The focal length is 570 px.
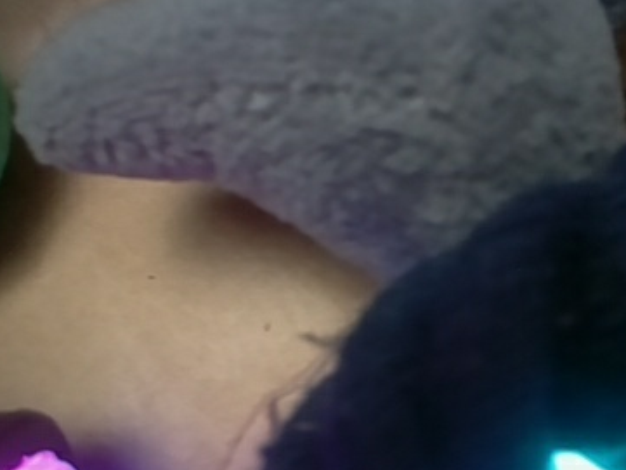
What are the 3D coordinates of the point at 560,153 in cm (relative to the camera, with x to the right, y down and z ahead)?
(1.9, -0.6, 4.5)

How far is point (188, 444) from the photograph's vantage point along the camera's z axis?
67 millimetres

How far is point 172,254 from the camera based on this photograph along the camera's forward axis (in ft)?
0.25

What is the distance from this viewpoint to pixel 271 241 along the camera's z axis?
75 mm

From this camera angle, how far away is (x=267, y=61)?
4.5 cm

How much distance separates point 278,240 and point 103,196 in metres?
0.03

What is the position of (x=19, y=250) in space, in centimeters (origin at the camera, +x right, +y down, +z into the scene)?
(-4.1, 0.2, 7.8)

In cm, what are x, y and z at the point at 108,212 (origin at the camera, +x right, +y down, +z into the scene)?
(-2.9, -0.3, 7.9)

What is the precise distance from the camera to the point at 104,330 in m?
0.07

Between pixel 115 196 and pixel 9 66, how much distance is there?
0.106 ft

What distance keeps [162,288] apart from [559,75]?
5.3 cm

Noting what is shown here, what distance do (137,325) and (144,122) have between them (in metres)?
0.03

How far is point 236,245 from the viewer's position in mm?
76

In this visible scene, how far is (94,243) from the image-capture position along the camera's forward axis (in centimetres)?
7.8

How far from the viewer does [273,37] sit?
0.04 metres

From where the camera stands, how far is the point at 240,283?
0.242 ft
